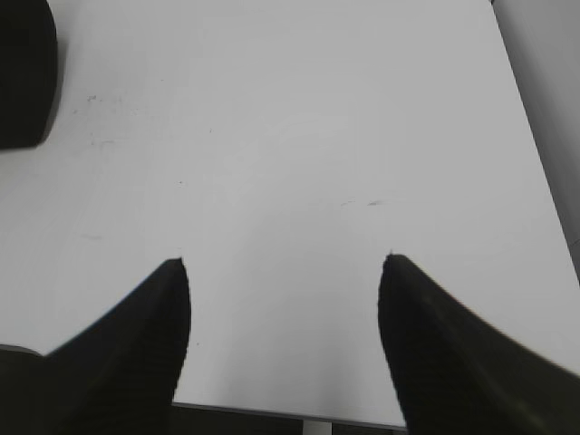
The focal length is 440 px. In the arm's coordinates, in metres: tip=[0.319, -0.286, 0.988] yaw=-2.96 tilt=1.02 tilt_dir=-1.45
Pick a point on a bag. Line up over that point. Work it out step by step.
Bag: at (23, 73)
Spot straight below the gripper: (253, 414)
Gap right in the picture ≈ -0.188 m
Gap up in the picture ≈ 0.237 m
Picture right, in the arm's axes = (cos(yaw), sin(yaw)) = (cos(-2.96), sin(-2.96)) = (-0.984, -0.181)
Picture up, in the arm's axes = (-sin(yaw), cos(yaw)) = (0.181, -0.984)
Move = gap right × picture right + gap up × picture up = -0.188 × (-0.984, -0.181) + 0.237 × (0.181, -0.984) = (0.228, -0.199) m
Goal = tip + move = (0.319, -0.286) + (0.228, -0.199) = (0.547, -0.485) m
Length of the move = √(0.228² + (-0.199)²) = 0.303 m
Lined up to begin with (within 0.02 m)? 0.303 ≥ 0.02, so no
